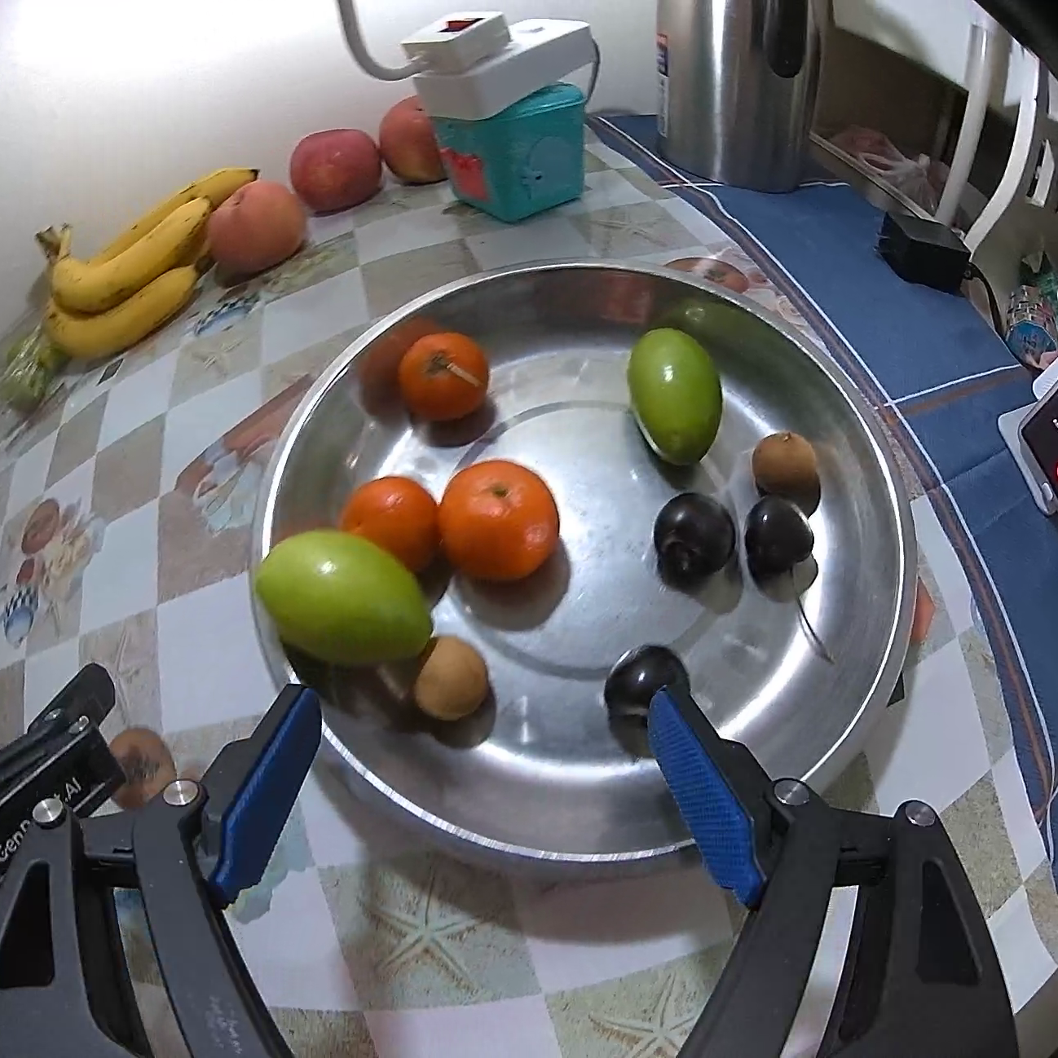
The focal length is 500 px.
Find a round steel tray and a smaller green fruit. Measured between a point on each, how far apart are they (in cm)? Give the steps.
Round steel tray: pixel (540, 780), depth ≈ 14.5 cm
Smaller green fruit: pixel (341, 600), depth ≈ 13.2 cm
Gap in the image plane ≈ 8.1 cm
Depth gap = 14.5 - 13.2 = 1.3 cm
Distance = √(gap in the image plane² + depth gap²) = √(8.1² + 1.3²) = 8.2 cm
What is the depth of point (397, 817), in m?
0.122
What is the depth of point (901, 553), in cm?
12.2
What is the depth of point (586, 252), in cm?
24.0
